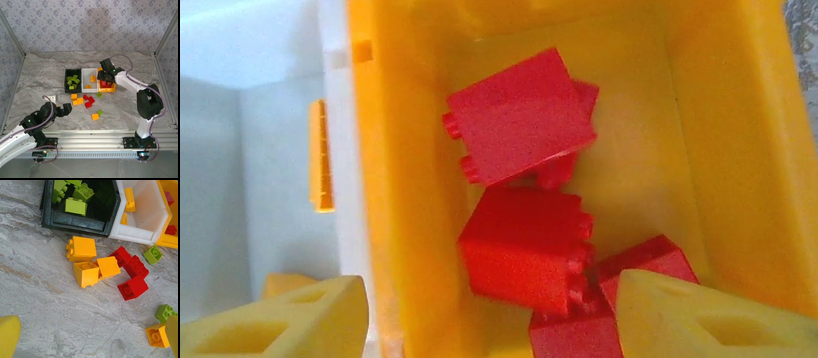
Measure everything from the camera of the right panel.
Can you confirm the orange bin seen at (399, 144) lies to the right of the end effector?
no
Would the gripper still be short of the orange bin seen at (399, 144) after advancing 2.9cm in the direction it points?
yes
